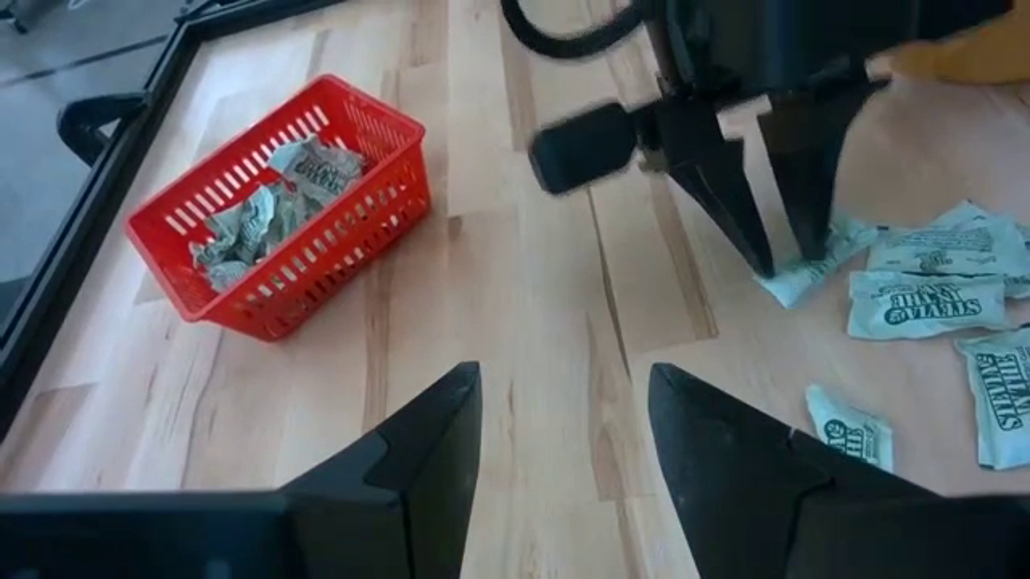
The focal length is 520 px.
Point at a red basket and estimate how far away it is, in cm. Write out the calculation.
Position in the image: (301, 274)
Edges: (173, 301), (414, 121)
Span in pixels = √((414 − 173)² + (301 − 121)²) = 301 px
True span ≈ 15.0 cm
Depth = focal length × true span / span in pixels = 520 × 15.0 / 301 = 25.9 cm
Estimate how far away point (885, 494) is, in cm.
5.7
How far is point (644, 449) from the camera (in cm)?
21.8
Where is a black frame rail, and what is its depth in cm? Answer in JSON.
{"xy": [61, 280], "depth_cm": 35.3}
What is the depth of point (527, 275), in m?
0.280
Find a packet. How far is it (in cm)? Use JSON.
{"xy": [906, 306], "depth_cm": 21.7}
